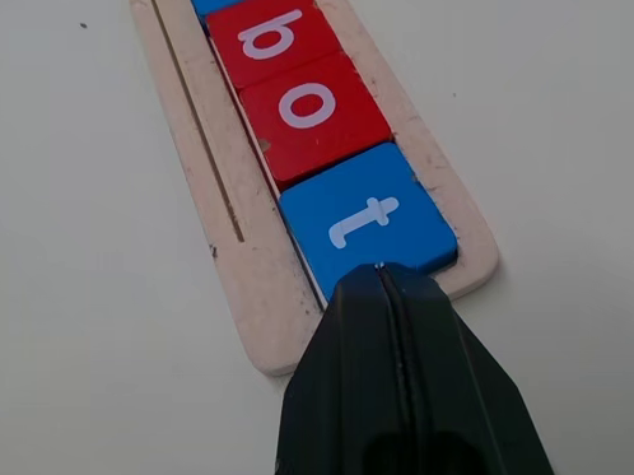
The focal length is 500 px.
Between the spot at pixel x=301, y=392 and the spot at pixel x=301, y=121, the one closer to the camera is the spot at pixel x=301, y=392.
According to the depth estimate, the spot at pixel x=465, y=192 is 11.2 cm from the camera.
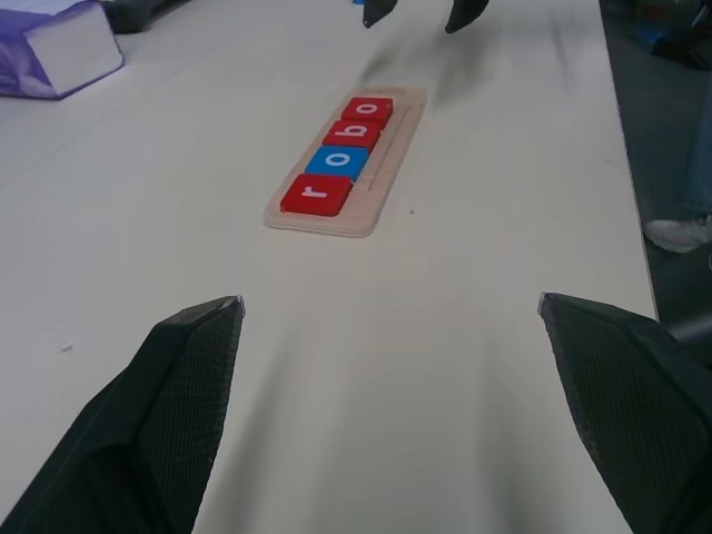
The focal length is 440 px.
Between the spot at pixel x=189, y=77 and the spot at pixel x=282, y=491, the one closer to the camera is the spot at pixel x=282, y=491.
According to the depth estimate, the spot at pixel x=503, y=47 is 38.3 cm from the camera.
